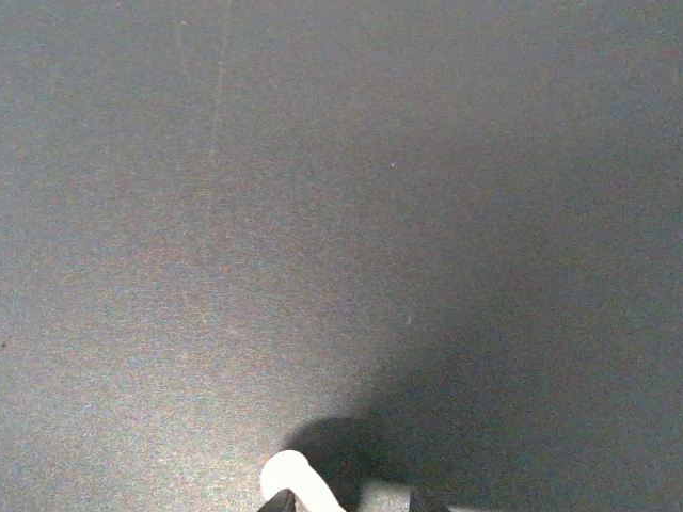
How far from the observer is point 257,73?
0.425 feet

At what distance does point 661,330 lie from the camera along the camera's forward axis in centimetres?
10.8

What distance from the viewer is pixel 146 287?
131 mm

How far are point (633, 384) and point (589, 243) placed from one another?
1.36 inches

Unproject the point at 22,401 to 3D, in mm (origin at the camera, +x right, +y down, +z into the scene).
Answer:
(-94, 43, 135)

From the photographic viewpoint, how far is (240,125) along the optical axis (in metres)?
0.129

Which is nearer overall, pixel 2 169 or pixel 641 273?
pixel 641 273

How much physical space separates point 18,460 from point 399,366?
115mm

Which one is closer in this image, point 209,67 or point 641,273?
point 641,273

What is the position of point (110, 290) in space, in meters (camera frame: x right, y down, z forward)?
(-0.067, 0.010, 0.133)

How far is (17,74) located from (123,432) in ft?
0.378

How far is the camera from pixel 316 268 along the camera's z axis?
123mm

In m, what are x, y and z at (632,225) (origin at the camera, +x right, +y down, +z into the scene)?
(0.070, -0.007, 0.110)

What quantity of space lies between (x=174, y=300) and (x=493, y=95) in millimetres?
102

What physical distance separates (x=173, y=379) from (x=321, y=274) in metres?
0.051

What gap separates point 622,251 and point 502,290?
0.030 metres

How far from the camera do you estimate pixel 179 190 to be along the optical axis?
13.1 cm

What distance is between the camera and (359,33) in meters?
0.125

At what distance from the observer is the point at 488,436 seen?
0.112m

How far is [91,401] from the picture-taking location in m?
0.131

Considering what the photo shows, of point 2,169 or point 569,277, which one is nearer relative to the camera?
point 569,277
